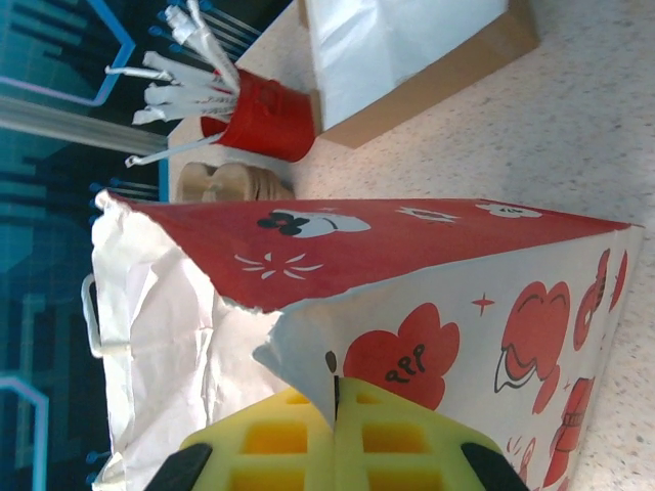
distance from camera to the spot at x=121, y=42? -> 0.642 meters.
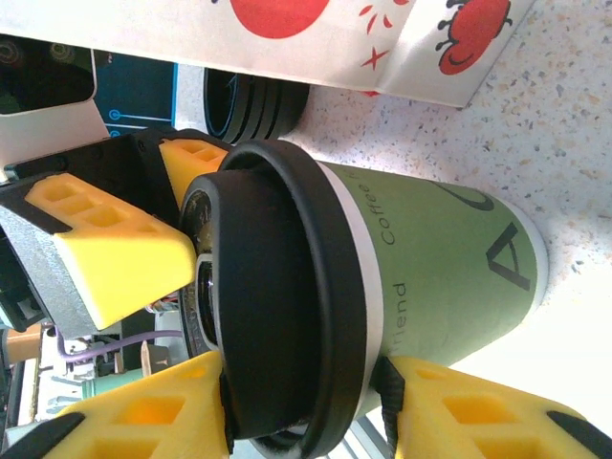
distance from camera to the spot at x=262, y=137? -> 0.277 meters.
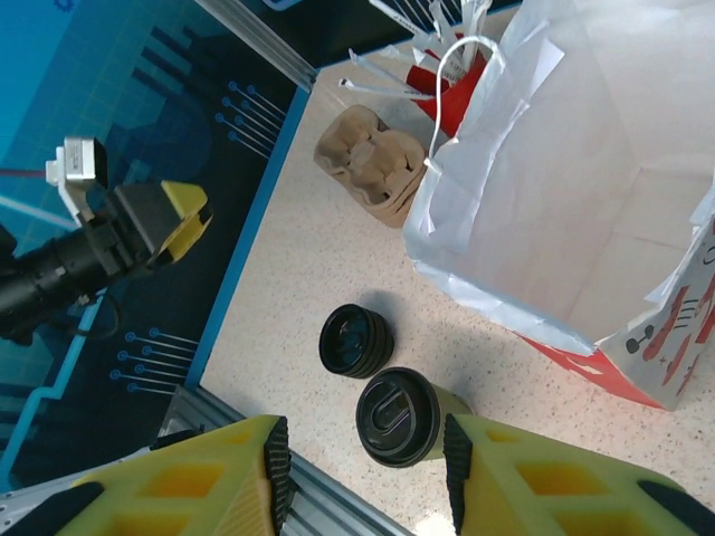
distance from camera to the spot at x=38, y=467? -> 0.738 meters.
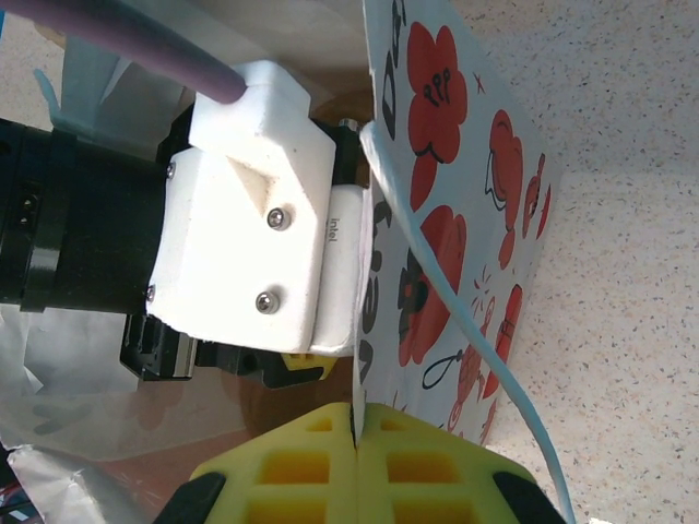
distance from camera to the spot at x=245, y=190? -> 0.108 meters.
